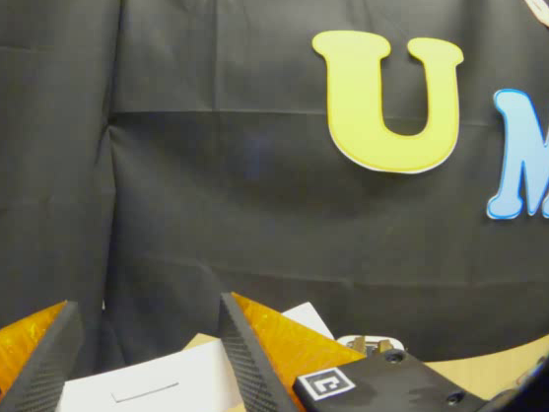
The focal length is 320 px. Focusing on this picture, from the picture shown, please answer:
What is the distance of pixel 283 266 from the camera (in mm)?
719

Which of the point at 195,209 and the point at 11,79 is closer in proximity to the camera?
the point at 11,79

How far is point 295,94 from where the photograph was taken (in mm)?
650

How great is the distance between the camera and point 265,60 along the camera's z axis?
0.649m

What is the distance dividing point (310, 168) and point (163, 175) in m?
0.352

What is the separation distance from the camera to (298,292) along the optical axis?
28.72 inches

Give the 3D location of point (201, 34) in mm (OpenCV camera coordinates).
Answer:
(-148, -482, 666)

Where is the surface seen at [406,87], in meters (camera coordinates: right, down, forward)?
(0.315, -0.265, 0.607)

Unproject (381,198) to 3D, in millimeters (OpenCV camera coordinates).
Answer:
(238, -11, 659)

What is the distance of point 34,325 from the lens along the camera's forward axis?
9.7 cm

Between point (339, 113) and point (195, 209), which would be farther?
point (195, 209)

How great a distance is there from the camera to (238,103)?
2.202ft

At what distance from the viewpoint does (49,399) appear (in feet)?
0.241

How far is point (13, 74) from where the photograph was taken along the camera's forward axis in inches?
16.90

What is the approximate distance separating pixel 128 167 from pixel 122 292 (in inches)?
15.89

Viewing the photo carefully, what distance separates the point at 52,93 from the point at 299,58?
581mm

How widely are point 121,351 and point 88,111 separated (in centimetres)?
87.3

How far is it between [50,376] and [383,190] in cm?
66.4

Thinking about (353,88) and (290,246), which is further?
(290,246)

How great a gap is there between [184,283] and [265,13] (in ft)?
2.571

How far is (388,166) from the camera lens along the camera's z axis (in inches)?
24.98
